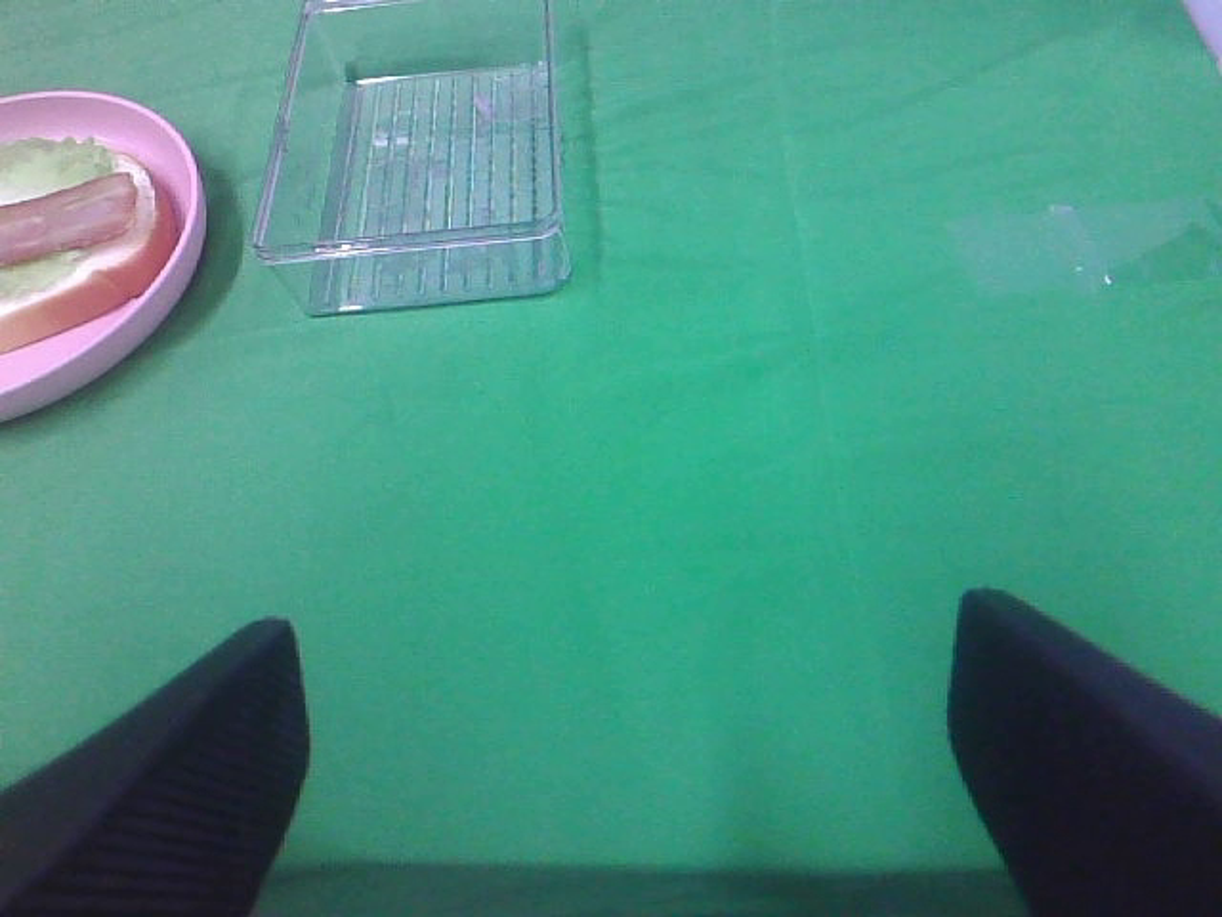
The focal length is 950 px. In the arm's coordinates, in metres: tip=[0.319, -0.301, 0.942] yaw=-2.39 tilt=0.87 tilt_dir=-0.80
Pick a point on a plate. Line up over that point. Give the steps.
Plate: pixel (96, 365)
Spot straight below the gripper: (608, 842)
Gap right in the image ≈ -0.219 m
Gap up in the image ≈ 0.192 m
Image right, in the arm's axes = (cos(yaw), sin(yaw)) = (cos(-2.39), sin(-2.39)) = (-0.731, -0.683)
Image up, in the arm's axes = (-sin(yaw), cos(yaw)) = (0.683, -0.731)
Move = gap right · image right + gap up · image up = -0.219 · (-0.731, -0.683) + 0.192 · (0.683, -0.731) = (0.291, 0.009) m
New position = tip + move = (0.319, -0.301) + (0.291, 0.009) = (0.610, -0.292) m
Distance to move = √(0.291² + 0.009²) = 0.291 m
Already lined up (within 0.02 m)? 0.291 ≥ 0.02, so no
